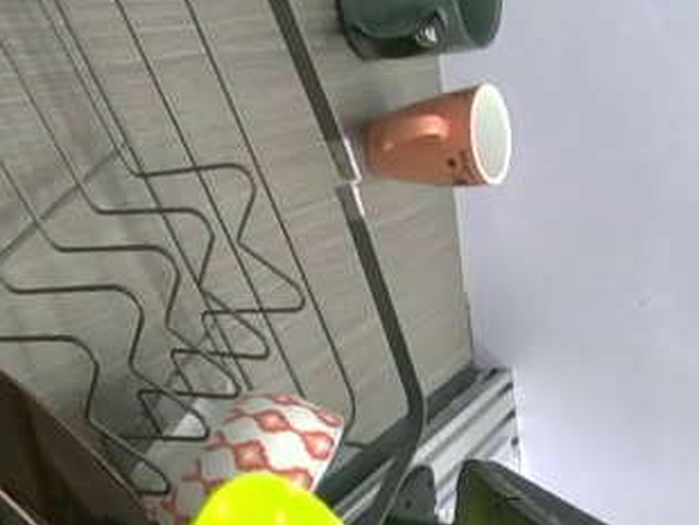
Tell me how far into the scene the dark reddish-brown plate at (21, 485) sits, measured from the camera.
240 mm.
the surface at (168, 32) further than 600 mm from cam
Nope.
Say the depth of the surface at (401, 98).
717 mm.
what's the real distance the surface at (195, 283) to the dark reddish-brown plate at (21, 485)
232 mm.
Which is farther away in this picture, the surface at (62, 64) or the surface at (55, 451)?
The surface at (62, 64).
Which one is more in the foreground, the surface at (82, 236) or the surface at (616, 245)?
The surface at (82, 236).
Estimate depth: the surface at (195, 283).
466 mm.
